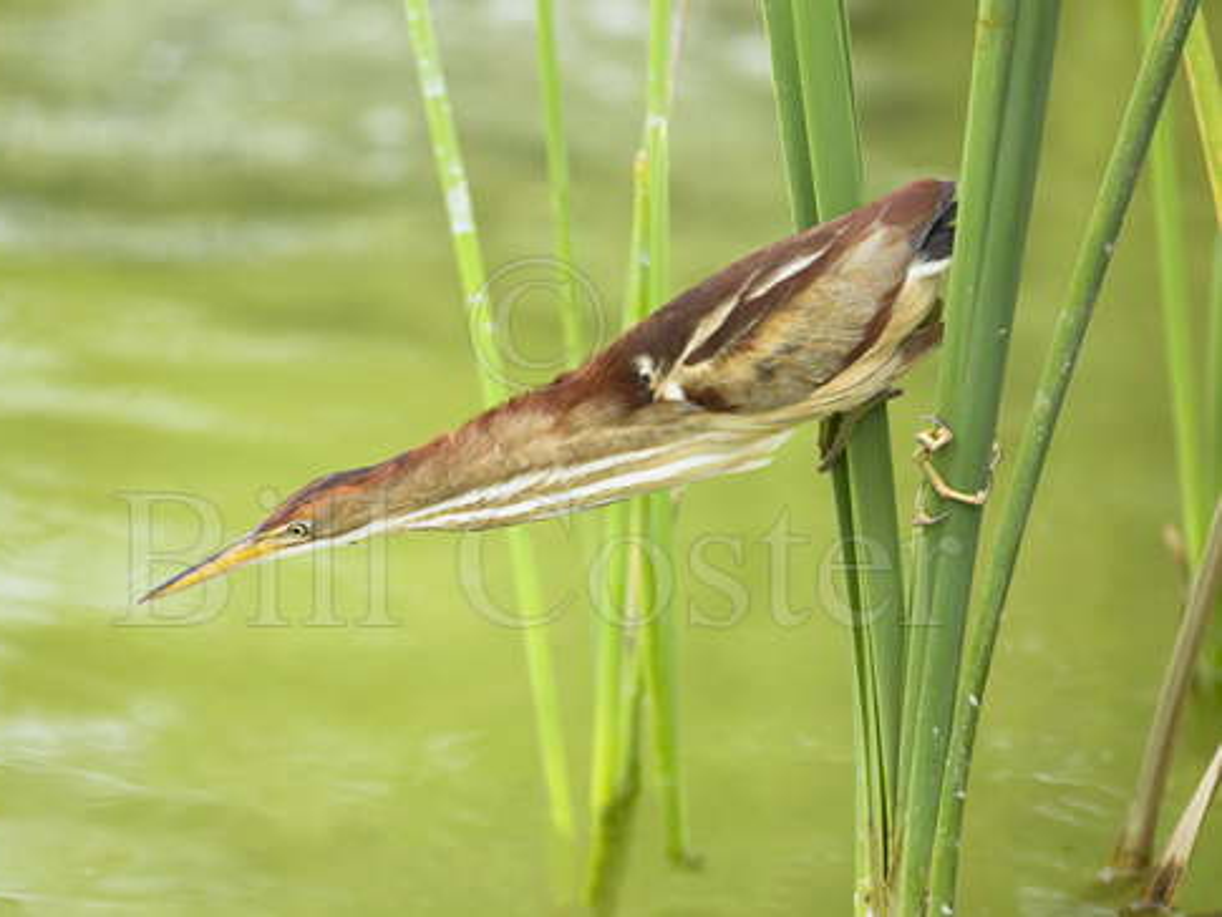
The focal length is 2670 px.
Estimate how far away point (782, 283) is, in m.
0.91
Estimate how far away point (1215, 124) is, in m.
1.07
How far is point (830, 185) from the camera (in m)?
0.92
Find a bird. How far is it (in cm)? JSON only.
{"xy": [656, 391], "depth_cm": 92.0}
